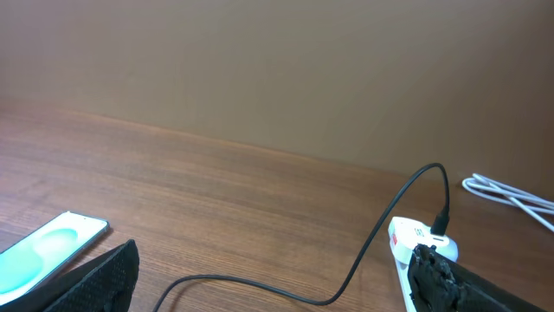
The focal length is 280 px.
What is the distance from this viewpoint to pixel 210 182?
0.478m

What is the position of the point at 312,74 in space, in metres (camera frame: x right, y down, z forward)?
(0.077, -0.161, 0.558)

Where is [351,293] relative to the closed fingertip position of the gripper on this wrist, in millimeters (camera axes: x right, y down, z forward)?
(85, 119, 215)

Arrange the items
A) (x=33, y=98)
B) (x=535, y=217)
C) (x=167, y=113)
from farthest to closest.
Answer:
(x=33, y=98) → (x=167, y=113) → (x=535, y=217)

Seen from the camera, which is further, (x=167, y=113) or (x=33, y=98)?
(x=33, y=98)

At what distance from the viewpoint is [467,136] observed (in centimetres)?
55.5

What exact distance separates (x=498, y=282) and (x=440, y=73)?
35.4cm

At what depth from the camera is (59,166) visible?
462 millimetres

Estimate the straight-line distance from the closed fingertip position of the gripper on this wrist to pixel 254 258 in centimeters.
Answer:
26.0

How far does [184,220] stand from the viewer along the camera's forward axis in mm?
383

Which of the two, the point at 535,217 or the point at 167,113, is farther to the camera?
the point at 167,113

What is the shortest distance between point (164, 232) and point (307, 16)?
0.439m

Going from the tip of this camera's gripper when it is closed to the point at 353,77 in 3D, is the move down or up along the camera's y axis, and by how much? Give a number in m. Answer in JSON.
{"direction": "up", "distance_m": 0.186}

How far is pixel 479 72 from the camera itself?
50.5 cm

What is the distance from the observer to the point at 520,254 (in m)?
0.413

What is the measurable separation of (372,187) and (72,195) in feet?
1.632

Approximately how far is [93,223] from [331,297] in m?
0.297

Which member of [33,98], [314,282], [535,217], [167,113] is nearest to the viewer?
[314,282]

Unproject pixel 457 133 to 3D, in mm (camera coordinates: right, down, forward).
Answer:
(365, -44, 556)

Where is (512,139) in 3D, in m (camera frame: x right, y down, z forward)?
(0.464, -0.030, 0.543)

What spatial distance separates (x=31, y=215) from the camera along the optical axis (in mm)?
354

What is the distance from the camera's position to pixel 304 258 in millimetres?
348

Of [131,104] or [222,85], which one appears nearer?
[222,85]

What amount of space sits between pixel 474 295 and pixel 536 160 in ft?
2.224

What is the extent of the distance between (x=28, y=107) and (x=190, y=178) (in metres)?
0.519

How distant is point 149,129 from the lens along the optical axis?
64.8cm

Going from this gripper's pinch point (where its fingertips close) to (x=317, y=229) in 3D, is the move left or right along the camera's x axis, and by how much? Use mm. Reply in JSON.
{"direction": "right", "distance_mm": 62}
